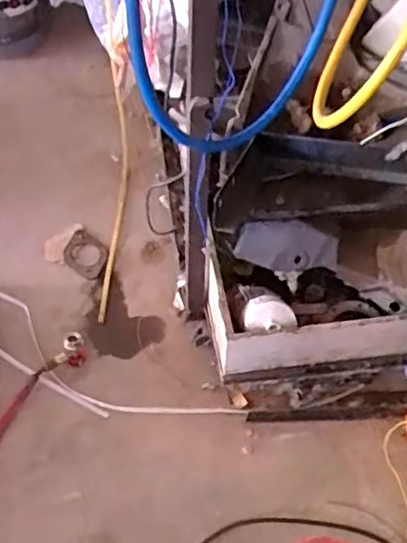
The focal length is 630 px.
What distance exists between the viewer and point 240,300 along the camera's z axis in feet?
3.015

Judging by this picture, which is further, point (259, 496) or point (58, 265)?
point (58, 265)

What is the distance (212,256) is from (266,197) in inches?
5.23

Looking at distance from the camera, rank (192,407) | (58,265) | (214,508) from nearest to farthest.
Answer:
(214,508) < (192,407) < (58,265)

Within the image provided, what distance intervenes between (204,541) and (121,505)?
127mm

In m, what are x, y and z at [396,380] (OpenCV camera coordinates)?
(0.303, 0.173, 0.999)

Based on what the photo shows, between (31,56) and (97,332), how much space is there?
2.804ft

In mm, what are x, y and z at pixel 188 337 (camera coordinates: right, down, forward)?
(-25, 111, 1052)

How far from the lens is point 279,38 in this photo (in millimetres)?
1230

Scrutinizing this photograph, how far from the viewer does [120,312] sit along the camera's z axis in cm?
109.7

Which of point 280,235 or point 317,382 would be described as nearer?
point 280,235

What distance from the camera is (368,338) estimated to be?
906 mm

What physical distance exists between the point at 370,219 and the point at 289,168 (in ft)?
0.508

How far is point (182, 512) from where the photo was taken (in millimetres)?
870

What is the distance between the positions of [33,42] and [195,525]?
3.992 ft

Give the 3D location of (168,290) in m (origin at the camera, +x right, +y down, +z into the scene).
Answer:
(-0.062, 0.034, 1.112)

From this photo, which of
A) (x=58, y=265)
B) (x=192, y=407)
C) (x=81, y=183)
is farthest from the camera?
(x=81, y=183)

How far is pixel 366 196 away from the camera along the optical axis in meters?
1.012

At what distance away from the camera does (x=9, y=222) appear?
1212mm

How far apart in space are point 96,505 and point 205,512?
0.154m

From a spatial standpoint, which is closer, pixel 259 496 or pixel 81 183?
pixel 259 496

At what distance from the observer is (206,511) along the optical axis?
0.871 meters

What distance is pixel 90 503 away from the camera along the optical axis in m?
0.876
